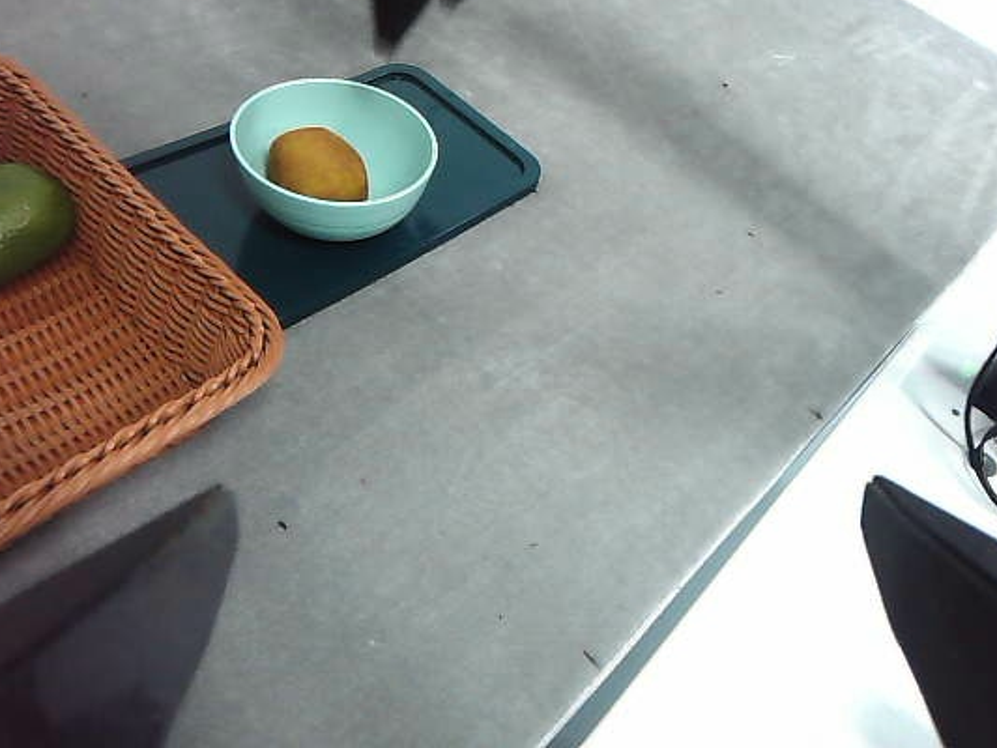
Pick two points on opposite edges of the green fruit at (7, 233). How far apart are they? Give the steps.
Physical size ≈ 6.1 cm
Edge pixels: (7, 163), (7, 281)
Size in the image = 281 - 163 = 118 px
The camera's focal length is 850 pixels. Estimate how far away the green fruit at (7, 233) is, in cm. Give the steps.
Distance = focal length × physical size / size in the image = 850 × 6.1 / 118 = 43.9 cm
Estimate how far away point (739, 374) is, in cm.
53.9
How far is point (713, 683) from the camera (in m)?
0.406
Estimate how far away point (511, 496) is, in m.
0.445
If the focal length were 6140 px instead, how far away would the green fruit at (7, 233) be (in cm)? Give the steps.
Distance = focal length × physical size / size in the image = 6140 × 6.1 / 118 = 317.4 cm
